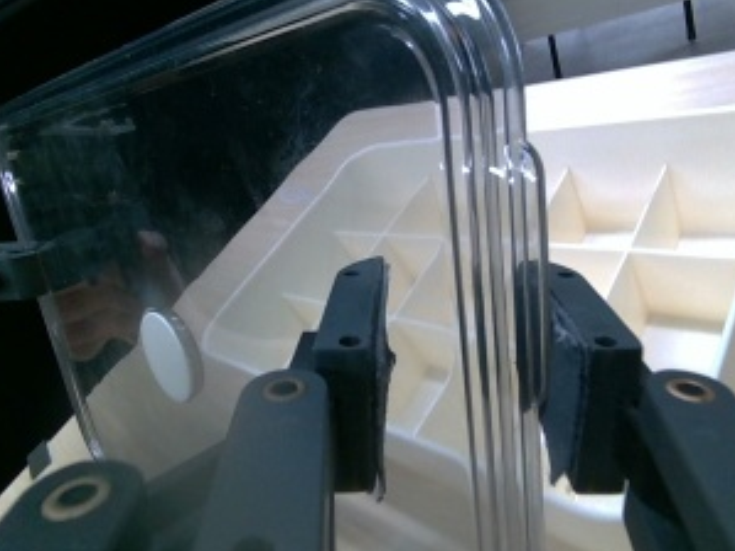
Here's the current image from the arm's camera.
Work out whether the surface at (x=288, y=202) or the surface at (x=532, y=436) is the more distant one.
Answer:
The surface at (x=288, y=202).
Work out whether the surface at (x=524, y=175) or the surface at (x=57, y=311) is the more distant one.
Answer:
The surface at (x=57, y=311).
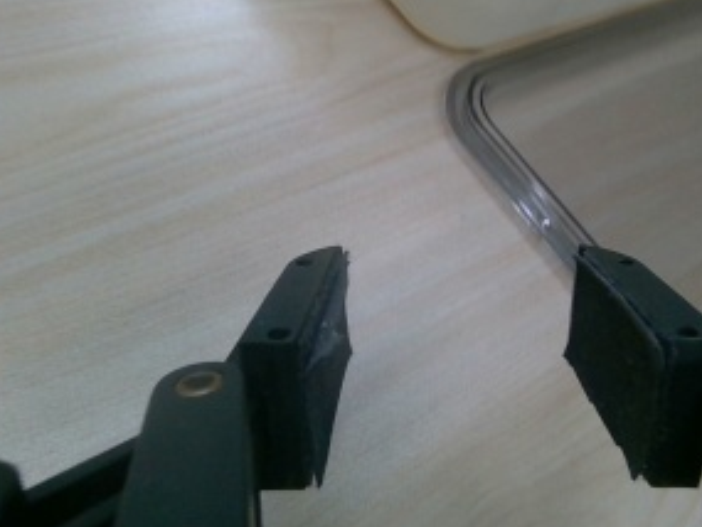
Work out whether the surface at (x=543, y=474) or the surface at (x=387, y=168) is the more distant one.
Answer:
The surface at (x=387, y=168).
